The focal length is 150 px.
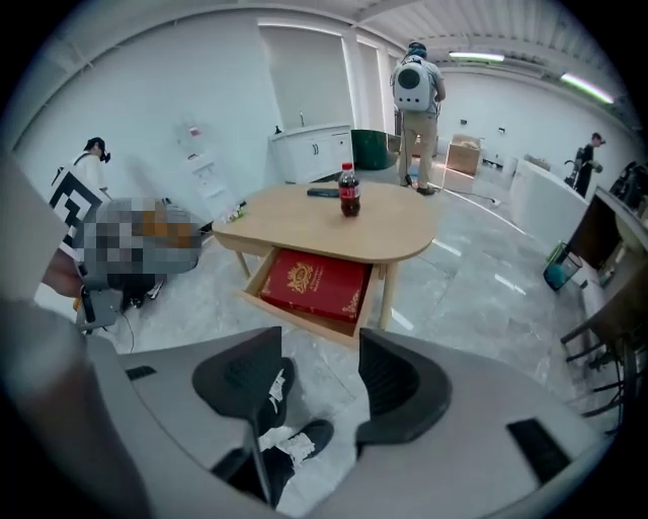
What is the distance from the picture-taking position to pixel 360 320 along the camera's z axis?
29.8 centimetres

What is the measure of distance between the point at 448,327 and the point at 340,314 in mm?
609

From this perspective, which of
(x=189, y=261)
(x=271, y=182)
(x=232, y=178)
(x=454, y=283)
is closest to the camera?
(x=454, y=283)

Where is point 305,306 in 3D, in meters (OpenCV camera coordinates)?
(-0.040, 0.123, 0.364)

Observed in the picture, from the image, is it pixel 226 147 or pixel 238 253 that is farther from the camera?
pixel 226 147

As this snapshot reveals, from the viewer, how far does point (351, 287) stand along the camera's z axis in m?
0.365

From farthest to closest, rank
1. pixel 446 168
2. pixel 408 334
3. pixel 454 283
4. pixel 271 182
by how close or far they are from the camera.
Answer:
pixel 446 168, pixel 271 182, pixel 454 283, pixel 408 334

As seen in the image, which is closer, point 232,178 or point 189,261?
point 189,261

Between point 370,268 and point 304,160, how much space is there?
5.548 feet

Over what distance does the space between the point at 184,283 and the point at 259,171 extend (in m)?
1.548

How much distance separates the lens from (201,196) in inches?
50.33

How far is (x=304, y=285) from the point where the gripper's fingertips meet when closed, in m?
0.299

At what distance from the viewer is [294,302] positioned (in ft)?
1.238

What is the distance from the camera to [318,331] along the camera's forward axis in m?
0.298

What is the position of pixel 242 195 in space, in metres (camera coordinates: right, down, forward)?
(-1.018, -0.792, 1.779)

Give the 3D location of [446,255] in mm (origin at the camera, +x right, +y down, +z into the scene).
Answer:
(810, -4, 839)

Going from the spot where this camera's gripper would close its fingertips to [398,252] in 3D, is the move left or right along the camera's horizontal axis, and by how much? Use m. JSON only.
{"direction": "right", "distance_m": 0.184}

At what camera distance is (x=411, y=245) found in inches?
13.38

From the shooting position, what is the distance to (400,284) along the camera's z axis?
770 millimetres

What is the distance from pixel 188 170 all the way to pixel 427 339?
86.16 inches

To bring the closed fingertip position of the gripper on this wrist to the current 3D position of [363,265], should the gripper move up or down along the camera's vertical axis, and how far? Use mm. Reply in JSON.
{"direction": "up", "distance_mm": 31}

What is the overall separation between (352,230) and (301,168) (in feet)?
5.165

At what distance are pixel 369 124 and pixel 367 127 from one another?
89 mm

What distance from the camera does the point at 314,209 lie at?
21.98 inches

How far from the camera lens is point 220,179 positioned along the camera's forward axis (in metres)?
1.326

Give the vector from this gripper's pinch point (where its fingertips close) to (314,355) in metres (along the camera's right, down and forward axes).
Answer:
(-0.023, 0.372, 0.487)

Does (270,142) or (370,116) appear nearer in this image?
(270,142)
